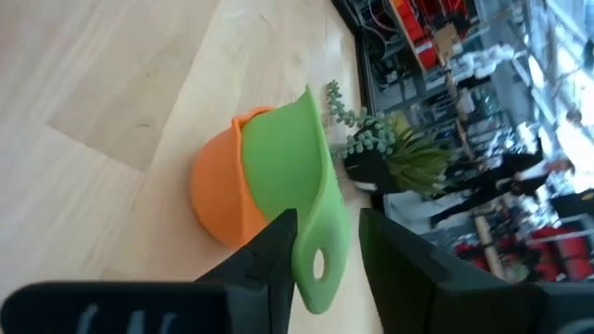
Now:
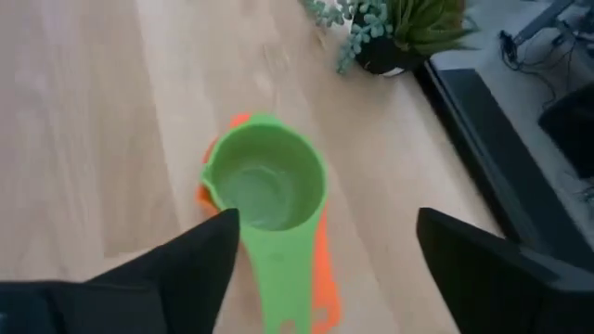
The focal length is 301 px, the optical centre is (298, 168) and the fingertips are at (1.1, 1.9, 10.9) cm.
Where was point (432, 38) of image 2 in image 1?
[416, 177]
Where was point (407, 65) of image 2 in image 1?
[381, 188]
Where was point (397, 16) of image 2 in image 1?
[400, 147]
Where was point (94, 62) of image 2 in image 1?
out of view
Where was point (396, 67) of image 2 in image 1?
[373, 183]
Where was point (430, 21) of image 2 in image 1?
[420, 165]
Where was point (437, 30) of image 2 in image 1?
[424, 173]
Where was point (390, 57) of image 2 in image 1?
[374, 172]
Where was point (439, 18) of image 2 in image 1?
[428, 167]
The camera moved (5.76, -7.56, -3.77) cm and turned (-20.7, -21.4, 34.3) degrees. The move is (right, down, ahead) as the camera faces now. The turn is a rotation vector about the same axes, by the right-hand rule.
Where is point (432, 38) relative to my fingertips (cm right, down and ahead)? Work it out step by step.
Match in image 1: (416, 177)
Lens distortion: small
Without the rotation = (416, 177) rotated by (20.7, 21.4, -34.3) degrees = (532, -85)
Parallax in y = -85 - 38 = -123 px
Pixels from centre = -85 - 168 = -253 px
Depth = (focal length * move down - pixels from centre * move ahead) / parallax = (301 * (-7.56) - (-253) * (-3.77)) / (-123) = (-2275.56 - 953.81) / (-123) = -3229.37 / (-123) = 26.3 cm
Right of the camera: about 11.8 cm
Down from the camera: about -11.5 cm
From the fingertips = (right, down, depth) - fingertips = (11.8, -11.5, 26.3) - (1.1, 1.9, 10.9) = (10.7, -13.4, 15.4) cm
Would the fingertips close on that exact spot? no
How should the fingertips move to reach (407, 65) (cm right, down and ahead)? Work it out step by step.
Match in image 1: (381, 188)
Lens distortion: small
Without the rotation = (381, 188) rotated by (20.7, 21.4, -34.3) degrees = (488, -33)
Parallax in y = -33 - 65 = -98 px
Pixels from centre = -33 - 168 = -201 px
Depth = (focal length * move down - pixels from centre * move ahead) / parallax = (301 * (-7.56) - (-201) * (-3.77)) / (-98) = (-2275.56 - 757.77) / (-98) = -3033.33 / (-98) = 31.0 cm
Right of the camera: about 11.4 cm
Down from the camera: about -10.7 cm
From the fingertips = (right, down, depth) - fingertips = (11.4, -10.7, 31.0) - (1.1, 1.9, 10.9) = (10.3, -12.6, 20.1) cm
Would the fingertips close on that exact spot? no
